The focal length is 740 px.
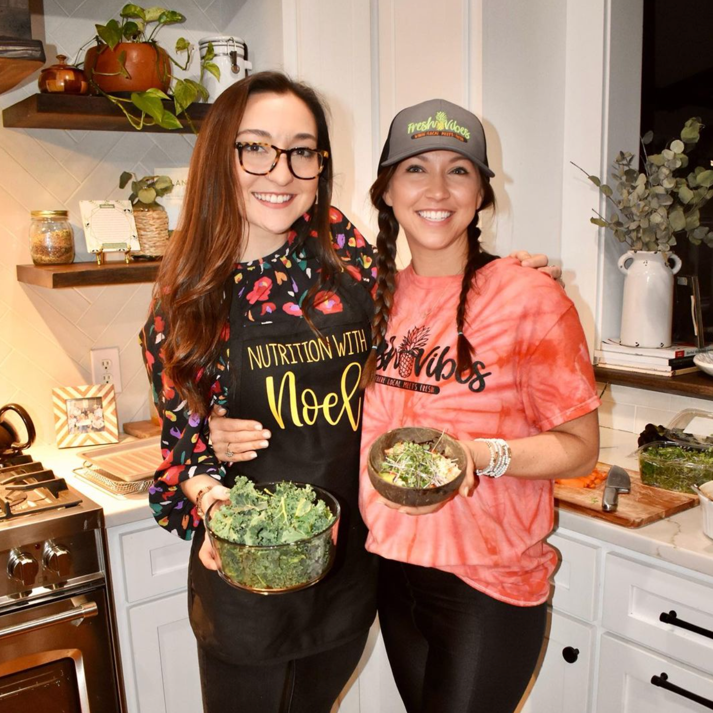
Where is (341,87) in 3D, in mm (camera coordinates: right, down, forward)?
(-43, -768, 2119)

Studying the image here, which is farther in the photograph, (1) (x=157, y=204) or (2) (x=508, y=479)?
(1) (x=157, y=204)

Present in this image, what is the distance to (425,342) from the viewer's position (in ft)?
4.33

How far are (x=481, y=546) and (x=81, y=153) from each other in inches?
67.1

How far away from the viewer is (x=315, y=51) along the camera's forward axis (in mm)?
2090

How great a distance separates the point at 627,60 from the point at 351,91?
89 cm

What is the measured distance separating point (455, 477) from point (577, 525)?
0.77m

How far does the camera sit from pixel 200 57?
2354 millimetres

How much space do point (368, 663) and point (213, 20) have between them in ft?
6.75

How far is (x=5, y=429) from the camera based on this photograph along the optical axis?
2.10m

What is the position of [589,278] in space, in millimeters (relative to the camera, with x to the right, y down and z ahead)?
(748, -249, 2377)

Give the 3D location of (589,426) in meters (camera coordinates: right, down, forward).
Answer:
(0.39, 0.12, 1.23)

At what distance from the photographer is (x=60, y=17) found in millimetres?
2162

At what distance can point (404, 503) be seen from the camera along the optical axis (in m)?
1.08

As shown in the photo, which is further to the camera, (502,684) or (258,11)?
(258,11)

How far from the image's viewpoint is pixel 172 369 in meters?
1.33

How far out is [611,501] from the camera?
65.7 inches

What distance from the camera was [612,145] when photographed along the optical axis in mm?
2312

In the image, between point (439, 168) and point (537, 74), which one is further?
point (537, 74)

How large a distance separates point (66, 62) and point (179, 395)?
1.29m

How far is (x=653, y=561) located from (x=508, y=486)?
0.51m

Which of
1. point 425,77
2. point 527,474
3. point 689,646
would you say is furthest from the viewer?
point 425,77

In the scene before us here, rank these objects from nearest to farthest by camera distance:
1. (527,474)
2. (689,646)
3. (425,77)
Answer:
1. (527,474)
2. (689,646)
3. (425,77)
